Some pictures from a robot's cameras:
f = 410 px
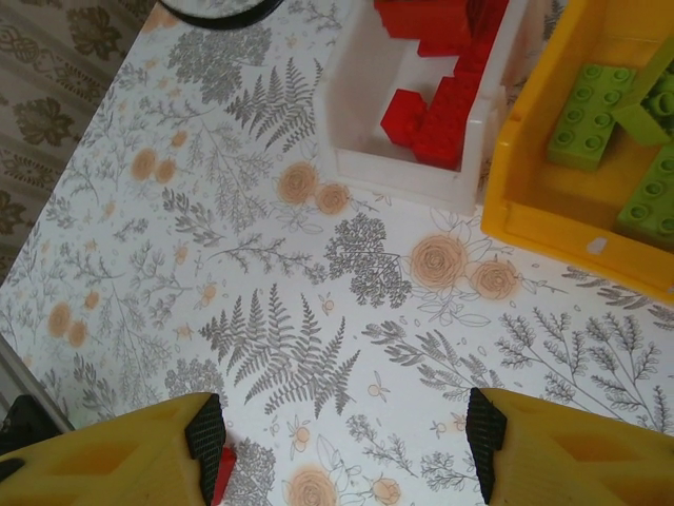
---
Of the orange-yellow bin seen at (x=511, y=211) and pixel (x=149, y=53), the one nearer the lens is the orange-yellow bin seen at (x=511, y=211).
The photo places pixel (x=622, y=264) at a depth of 22.1 cm.
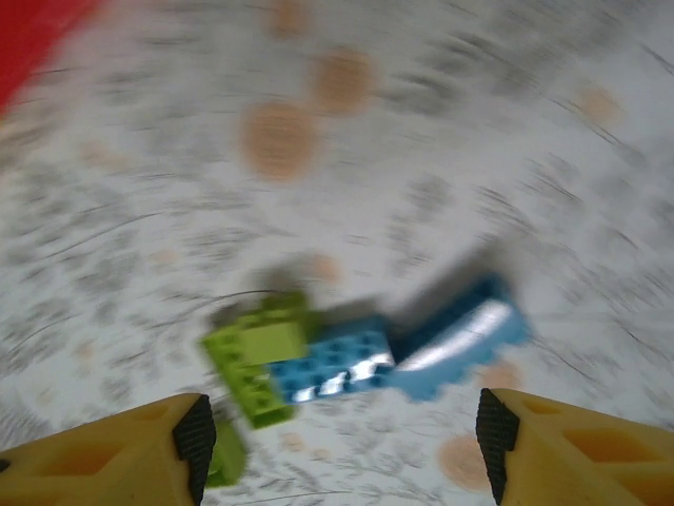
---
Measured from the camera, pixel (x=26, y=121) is 22.4 cm away.
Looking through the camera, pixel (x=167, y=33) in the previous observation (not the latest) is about 51.5 cm away.
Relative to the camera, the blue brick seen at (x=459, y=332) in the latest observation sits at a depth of 17.4 cm.
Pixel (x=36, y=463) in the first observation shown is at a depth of 6.2 cm.
